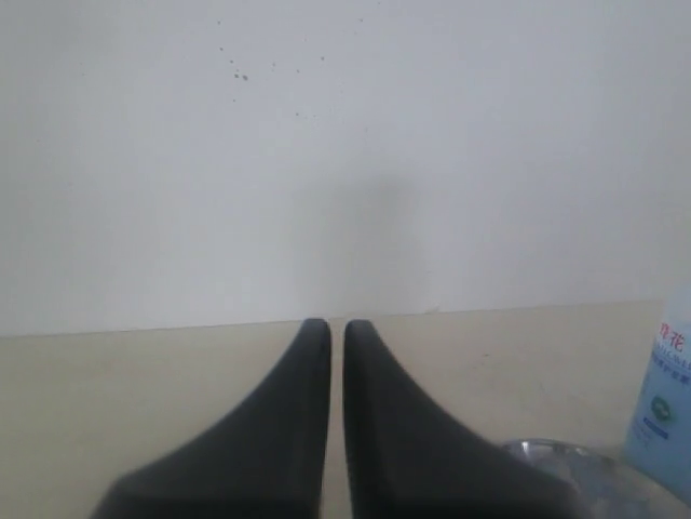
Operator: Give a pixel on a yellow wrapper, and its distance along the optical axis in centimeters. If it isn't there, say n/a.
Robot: n/a
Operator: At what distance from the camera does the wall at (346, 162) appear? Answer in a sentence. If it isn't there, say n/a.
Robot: The depth is 66.7 centimetres.
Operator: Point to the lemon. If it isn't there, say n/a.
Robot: n/a
